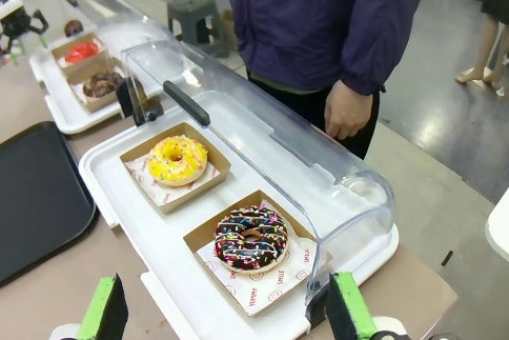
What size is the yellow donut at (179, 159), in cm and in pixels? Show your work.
Real size ≈ 9.2 cm
Edges: (148, 161), (206, 161)
Apparent size = 206 − 148 = 58 px
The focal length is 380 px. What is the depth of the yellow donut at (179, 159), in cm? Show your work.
Distance = focal length × real size ÷ apparent size = 380 × 9.2 ÷ 58 = 60.3 cm
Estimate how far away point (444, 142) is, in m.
1.764
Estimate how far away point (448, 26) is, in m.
2.652
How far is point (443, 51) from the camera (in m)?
2.386
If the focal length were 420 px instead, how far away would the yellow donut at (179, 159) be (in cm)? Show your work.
Distance = focal length × real size ÷ apparent size = 420 × 9.2 ÷ 58 = 66.6 cm
